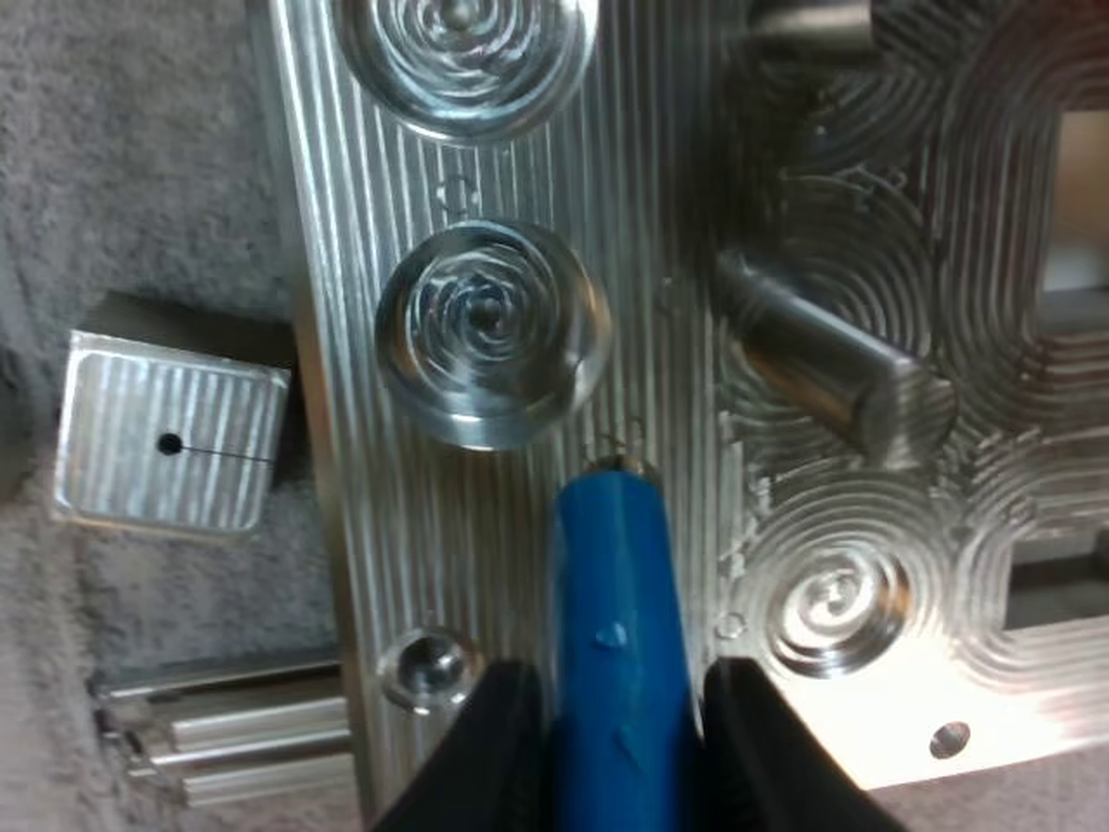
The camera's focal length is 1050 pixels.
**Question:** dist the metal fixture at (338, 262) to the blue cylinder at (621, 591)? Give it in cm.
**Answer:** 8.3

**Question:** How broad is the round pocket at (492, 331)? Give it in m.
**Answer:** 0.040

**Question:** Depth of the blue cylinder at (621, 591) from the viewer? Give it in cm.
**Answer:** 11.9

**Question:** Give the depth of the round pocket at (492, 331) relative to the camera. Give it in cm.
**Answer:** 18.8

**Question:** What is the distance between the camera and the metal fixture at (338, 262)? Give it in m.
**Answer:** 0.173

